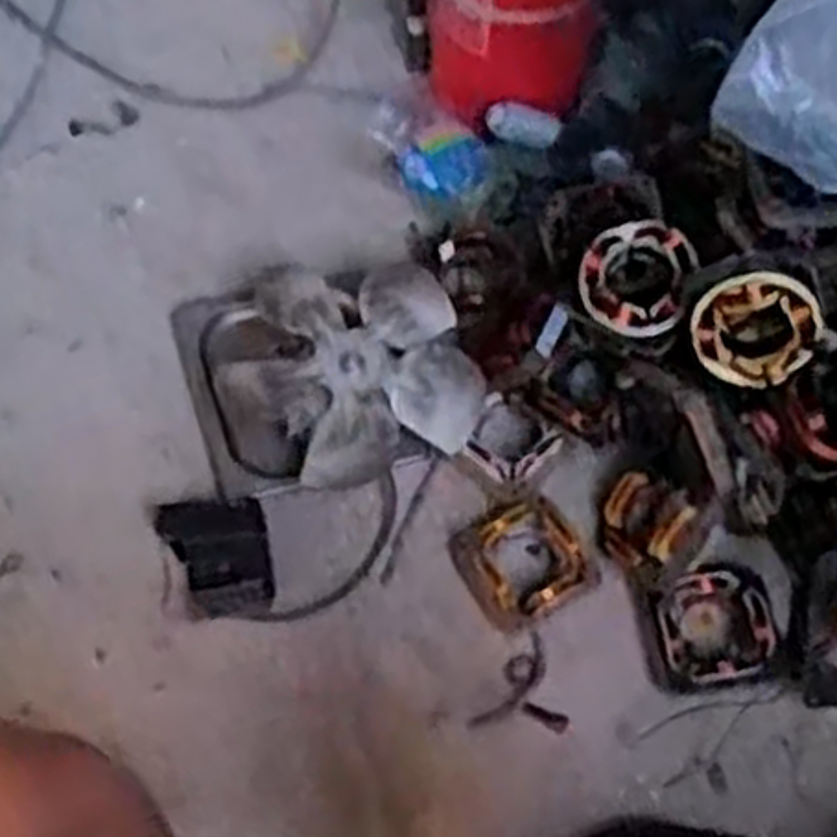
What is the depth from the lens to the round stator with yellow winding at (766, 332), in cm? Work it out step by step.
Edges: (688, 331), (827, 331)
Physical span across the line of sight ≈ 9.0 cm
Apparent span = 827 - 688 = 139 px
Focal length ≈ 1330 px
Depth = focal length · physical span / apparent span = 1330 · 9.0 / 139 = 86.1 cm
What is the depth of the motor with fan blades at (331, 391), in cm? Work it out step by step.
Edges: (193, 405), (456, 326)
Physical span across the line of sight ≈ 20.3 cm
Apparent span = √((456 - 193)² + (405 - 326)²) = 275 px
Depth = focal length · physical span / apparent span = 1330 · 20.3 / 275 = 98.2 cm
